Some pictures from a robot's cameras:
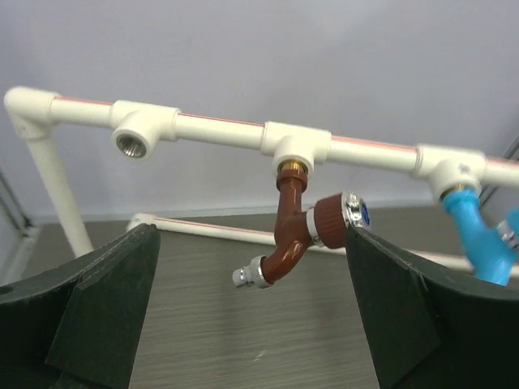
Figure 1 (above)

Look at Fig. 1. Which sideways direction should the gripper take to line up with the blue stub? Right
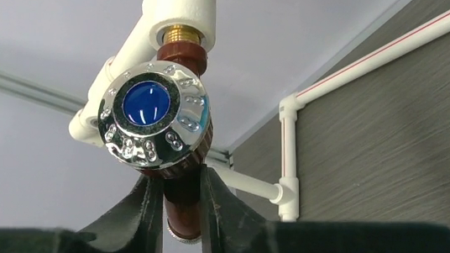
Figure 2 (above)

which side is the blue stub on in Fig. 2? Left
